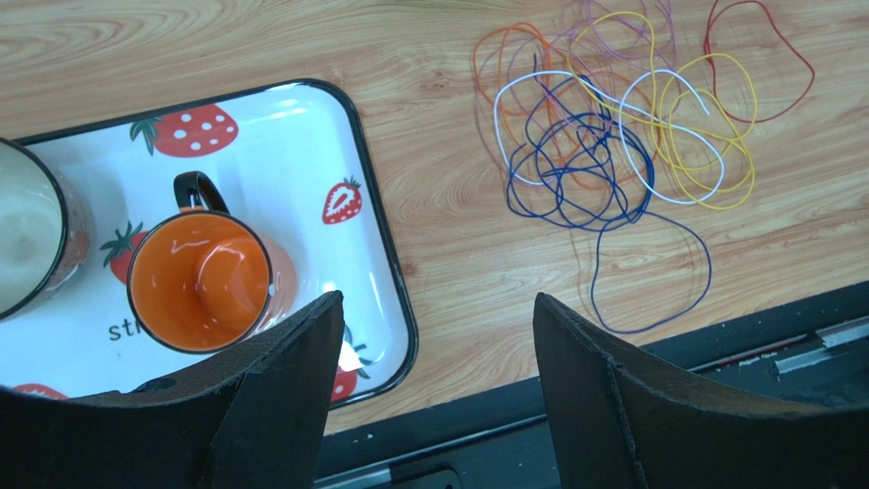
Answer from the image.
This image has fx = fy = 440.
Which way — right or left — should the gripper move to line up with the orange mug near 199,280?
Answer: left
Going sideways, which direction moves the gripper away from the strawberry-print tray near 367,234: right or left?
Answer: right
